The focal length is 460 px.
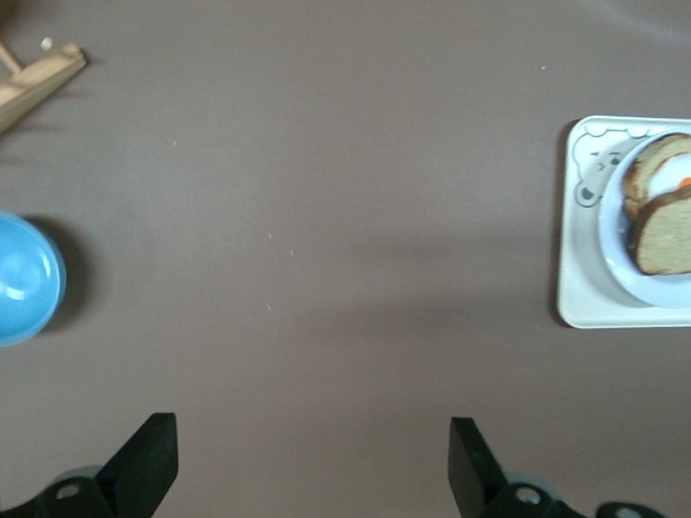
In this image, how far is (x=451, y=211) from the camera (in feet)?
1.872

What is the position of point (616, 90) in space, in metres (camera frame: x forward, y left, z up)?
(0.584, -0.342, 0.213)

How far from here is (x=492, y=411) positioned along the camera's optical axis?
1.957ft

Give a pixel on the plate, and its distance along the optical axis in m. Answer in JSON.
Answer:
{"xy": [661, 289], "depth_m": 0.602}

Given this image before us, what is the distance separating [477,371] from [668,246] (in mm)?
273

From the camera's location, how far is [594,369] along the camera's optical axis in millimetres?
608

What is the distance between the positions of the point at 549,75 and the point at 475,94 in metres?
0.098

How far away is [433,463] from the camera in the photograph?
59.3cm

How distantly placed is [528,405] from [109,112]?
62.3 centimetres

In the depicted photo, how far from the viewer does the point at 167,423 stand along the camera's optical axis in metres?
0.142

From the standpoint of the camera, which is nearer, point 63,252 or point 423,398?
point 63,252

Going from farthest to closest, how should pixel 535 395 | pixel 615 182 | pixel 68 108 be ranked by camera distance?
pixel 535 395, pixel 615 182, pixel 68 108

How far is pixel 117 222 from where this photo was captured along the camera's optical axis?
1.731 feet

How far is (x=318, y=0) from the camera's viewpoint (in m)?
0.533

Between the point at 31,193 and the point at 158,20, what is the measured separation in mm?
240

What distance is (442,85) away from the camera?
55.7 centimetres

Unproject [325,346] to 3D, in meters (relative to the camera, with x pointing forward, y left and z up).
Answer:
(0.566, 0.025, -0.108)

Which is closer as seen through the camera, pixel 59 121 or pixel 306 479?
pixel 59 121
